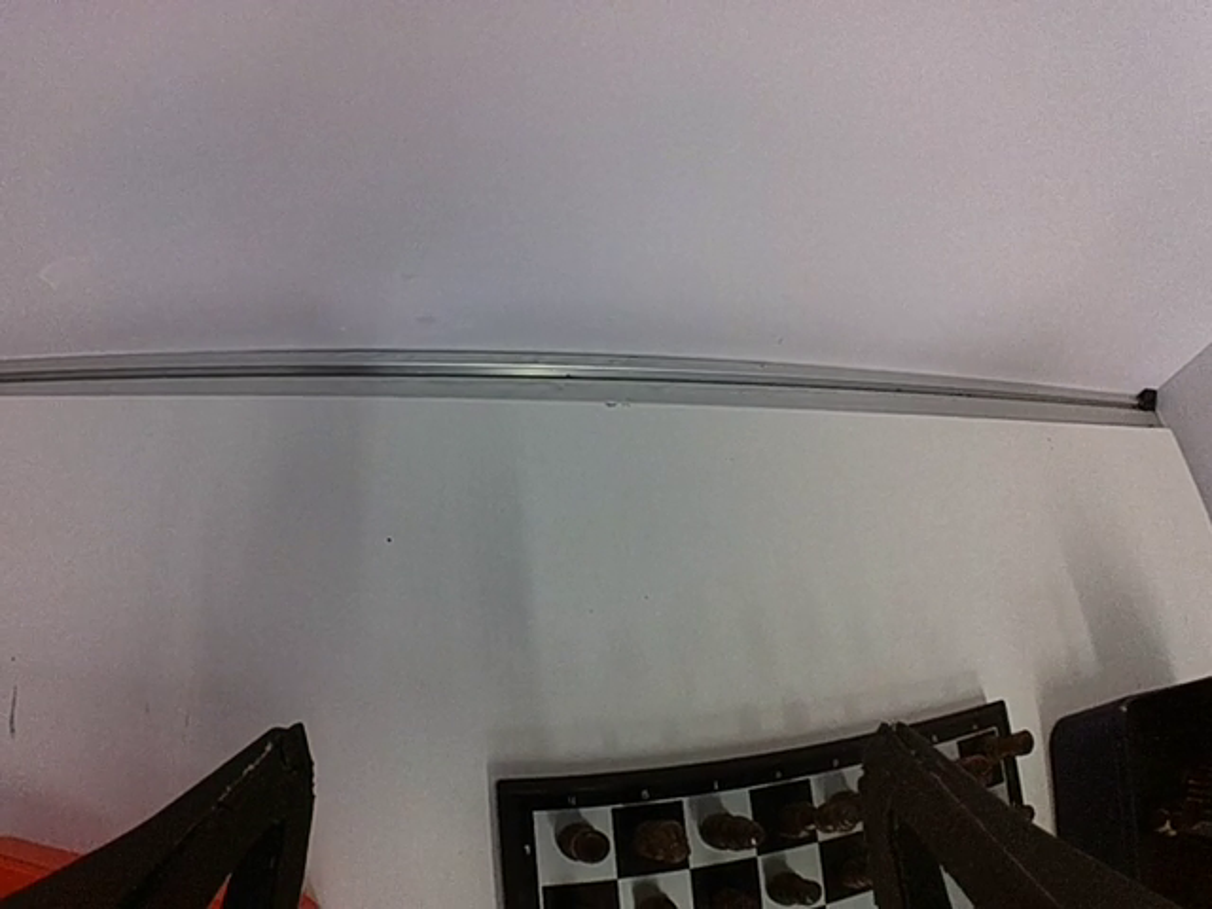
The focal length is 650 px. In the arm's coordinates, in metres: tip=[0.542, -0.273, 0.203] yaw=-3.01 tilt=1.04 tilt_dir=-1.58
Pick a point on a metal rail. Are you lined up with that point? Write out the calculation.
Metal rail: at (570, 372)
Spot straight below the gripper: (485, 799)
Offset right in the image ≈ 0.034 m
Offset up in the image ≈ 0.243 m
Image right, in the arm's axes = (cos(yaw), sin(yaw)) = (cos(-3.01), sin(-3.01)) = (-0.991, -0.131)
Image up, in the arm's axes = (-sin(yaw), cos(yaw)) = (0.131, -0.991)
Move = offset right × image right + offset up × image up = 0.034 × (-0.991, -0.131) + 0.243 × (0.131, -0.991) = (-0.002, -0.245) m
Goal = tip + move = (0.542, -0.273) + (-0.002, -0.245) = (0.540, -0.518) m
Distance to move = √((-0.002)² + (-0.245)²) = 0.245 m
Lined up (within 0.02 m)? 0.245 ≥ 0.02, so no
